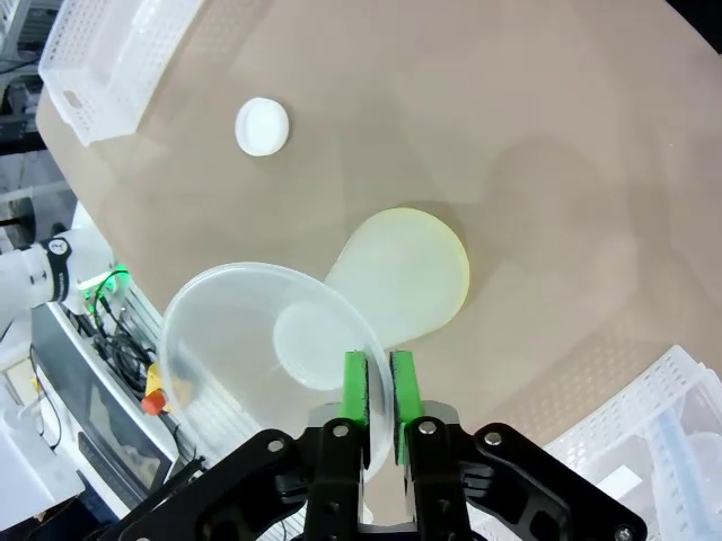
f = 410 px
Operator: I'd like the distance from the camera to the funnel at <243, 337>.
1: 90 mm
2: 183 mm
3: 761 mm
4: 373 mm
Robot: 2
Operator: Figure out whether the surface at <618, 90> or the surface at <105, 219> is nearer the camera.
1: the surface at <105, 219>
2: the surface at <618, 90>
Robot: 2
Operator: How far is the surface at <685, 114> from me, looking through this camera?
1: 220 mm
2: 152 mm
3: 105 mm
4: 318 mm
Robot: 1
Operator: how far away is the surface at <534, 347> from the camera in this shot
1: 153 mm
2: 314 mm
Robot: 2
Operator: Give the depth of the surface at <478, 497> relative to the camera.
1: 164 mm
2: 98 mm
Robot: 2
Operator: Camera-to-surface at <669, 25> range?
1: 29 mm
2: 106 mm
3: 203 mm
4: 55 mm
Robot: 3
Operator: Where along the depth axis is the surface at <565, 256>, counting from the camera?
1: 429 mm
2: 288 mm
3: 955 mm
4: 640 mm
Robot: 2
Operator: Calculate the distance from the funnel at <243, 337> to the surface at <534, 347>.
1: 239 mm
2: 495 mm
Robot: 1
